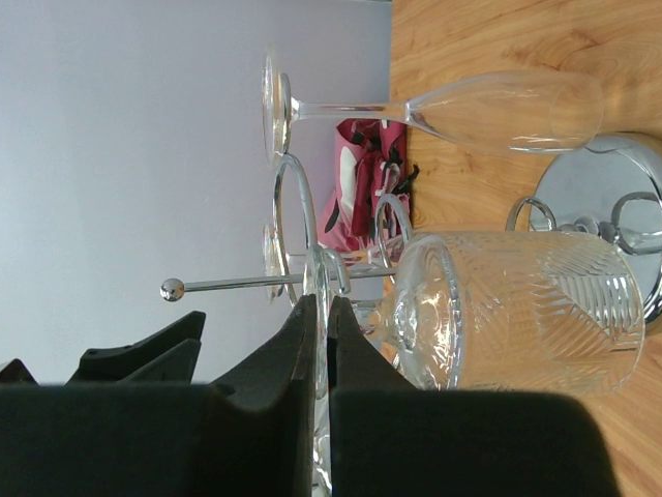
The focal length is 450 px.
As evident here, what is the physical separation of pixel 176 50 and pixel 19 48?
0.224 meters

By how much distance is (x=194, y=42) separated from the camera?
722 millimetres

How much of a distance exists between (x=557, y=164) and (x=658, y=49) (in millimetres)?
97

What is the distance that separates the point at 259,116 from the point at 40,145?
13.73 inches

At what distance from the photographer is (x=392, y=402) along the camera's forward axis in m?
0.032

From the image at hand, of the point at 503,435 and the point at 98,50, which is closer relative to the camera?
the point at 503,435

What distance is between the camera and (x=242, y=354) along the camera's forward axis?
892mm

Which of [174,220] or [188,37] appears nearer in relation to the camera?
[188,37]

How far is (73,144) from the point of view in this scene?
0.726 metres

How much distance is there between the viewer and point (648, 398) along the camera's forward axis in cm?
29.4

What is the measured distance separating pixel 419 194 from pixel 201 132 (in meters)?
0.386

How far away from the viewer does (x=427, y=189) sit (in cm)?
62.8

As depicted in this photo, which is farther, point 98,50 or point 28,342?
point 28,342

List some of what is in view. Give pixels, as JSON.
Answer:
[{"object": "cut-pattern wine glass", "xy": [521, 311]}, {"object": "slim flute", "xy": [490, 109]}]

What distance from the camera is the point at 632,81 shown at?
0.292m

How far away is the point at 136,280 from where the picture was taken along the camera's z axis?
2.653 feet

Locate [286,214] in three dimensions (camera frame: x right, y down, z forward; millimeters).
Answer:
(-83, -63, 832)

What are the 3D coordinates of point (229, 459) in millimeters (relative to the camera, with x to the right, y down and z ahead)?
(-9, 20, 42)
